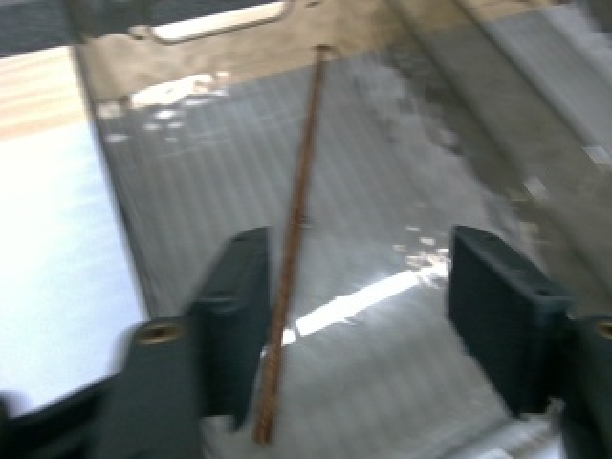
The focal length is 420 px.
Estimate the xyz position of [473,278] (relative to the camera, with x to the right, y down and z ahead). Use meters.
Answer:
(0.036, 0.011, 0.088)

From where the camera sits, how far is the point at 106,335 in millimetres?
203

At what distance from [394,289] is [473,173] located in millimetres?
71

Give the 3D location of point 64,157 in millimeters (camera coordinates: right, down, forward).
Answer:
(-141, -42, 249)

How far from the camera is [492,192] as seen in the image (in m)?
0.186

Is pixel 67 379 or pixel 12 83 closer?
pixel 67 379

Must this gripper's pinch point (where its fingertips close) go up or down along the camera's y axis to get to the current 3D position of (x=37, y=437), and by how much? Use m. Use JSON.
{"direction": "down", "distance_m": 0.022}

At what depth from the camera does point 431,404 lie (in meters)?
0.192

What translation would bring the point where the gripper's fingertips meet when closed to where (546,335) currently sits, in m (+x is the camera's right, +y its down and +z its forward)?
(0.025, 0.010, -0.045)

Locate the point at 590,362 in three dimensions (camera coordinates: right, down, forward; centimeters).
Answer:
(4.2, 2.0, 5.9)

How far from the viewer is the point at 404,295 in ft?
0.708

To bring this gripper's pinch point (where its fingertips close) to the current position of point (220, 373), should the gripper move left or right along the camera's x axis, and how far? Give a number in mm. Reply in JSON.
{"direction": "left", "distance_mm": 31}

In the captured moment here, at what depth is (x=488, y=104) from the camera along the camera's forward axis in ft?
0.723

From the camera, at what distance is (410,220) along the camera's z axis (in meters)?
0.236

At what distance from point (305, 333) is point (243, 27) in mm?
193

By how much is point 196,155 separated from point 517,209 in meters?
0.176

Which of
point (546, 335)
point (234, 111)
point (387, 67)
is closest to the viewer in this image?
point (546, 335)

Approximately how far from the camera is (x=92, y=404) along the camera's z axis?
66 millimetres

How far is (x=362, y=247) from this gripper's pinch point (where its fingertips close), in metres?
0.115

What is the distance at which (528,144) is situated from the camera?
0.666ft

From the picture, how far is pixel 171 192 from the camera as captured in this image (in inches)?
9.34

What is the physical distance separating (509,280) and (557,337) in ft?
0.040

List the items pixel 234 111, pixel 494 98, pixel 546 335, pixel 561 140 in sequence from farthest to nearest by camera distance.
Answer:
pixel 234 111, pixel 494 98, pixel 561 140, pixel 546 335

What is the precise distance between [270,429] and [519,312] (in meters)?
0.146

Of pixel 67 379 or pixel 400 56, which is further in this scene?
pixel 400 56

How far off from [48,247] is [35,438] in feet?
0.617
